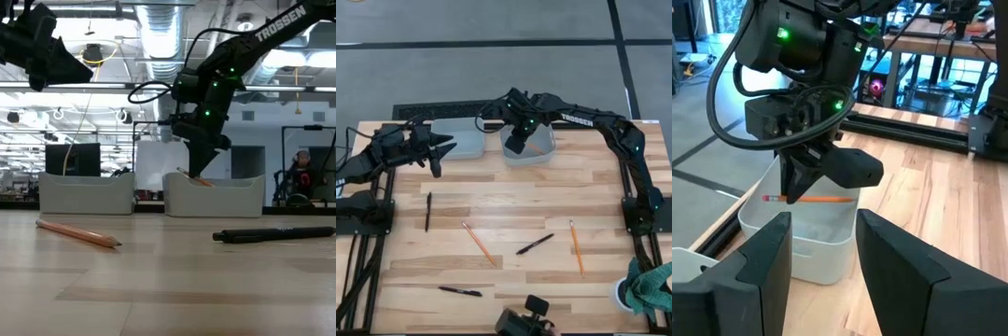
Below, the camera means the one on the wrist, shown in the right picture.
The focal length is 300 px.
- quick check: the orange pencil located at (814, 198) or point (915, 225) closer to cam?
= orange pencil located at (814, 198)
- I want to know how far point (932, 69) is from the camera. [inches]
= 126.7
- Quick one: point (893, 170) or point (976, 41), which is farther out from the camera?
= point (976, 41)
- How far into the scene is point (1004, 170), counting from the camera? [inches]
= 25.4
- Say which is more distant from the camera: point (808, 289) or point (743, 127).
= point (743, 127)
